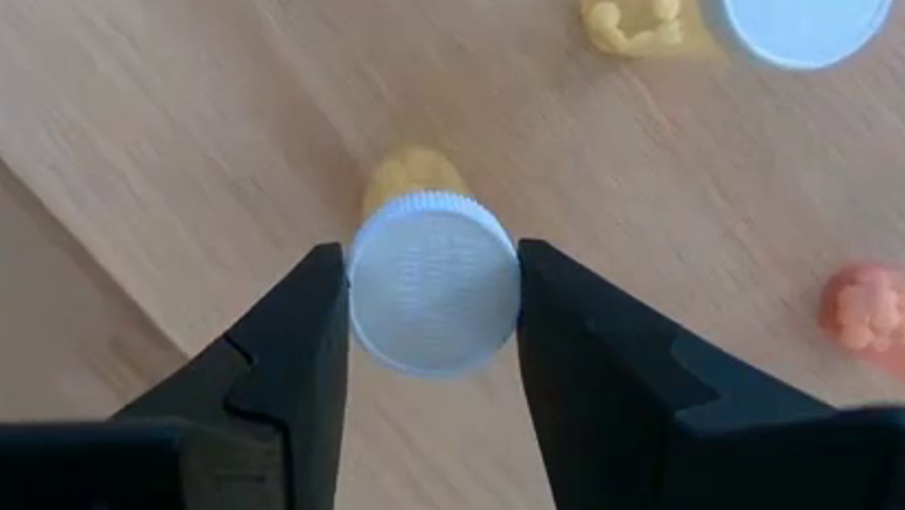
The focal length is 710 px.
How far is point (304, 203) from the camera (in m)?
0.162
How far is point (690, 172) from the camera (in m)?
0.167
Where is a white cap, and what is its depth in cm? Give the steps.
Pixel: (431, 282)
Edge pixels: (433, 192), (433, 377)
Size in the image = 377 − 192 = 185 px
Actual size ≈ 2.6 cm
Depth = focal length × actual size / size in the image = 710 × 2.6 / 185 = 10.0 cm
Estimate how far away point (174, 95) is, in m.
0.157
